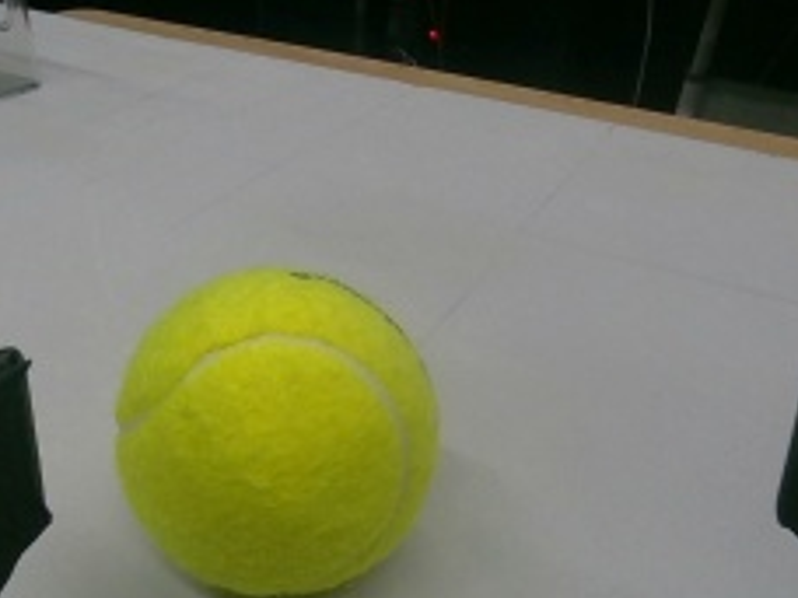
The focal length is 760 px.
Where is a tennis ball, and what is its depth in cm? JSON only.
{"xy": [278, 414], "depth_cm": 12.7}
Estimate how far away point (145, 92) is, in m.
0.43
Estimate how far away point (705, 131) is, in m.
0.43
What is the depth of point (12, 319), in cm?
24.7
